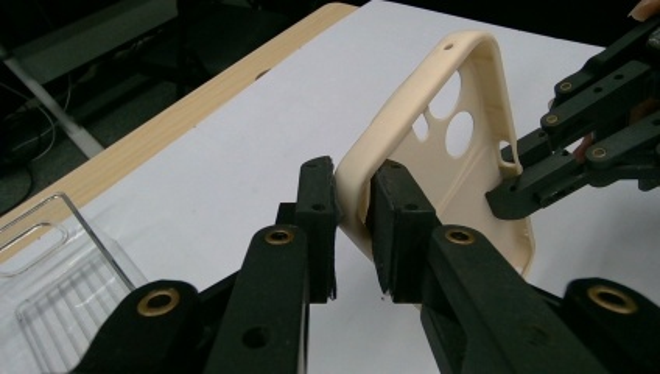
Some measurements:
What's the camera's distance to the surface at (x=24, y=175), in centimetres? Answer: 136.8 cm
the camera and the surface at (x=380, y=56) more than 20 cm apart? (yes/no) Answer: Yes
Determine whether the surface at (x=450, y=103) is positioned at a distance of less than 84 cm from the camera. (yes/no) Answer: Yes
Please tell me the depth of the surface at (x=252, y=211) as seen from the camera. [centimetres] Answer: 33.3 cm
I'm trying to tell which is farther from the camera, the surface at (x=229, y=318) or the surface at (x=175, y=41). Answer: The surface at (x=175, y=41)
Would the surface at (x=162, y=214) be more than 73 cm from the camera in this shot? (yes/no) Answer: No
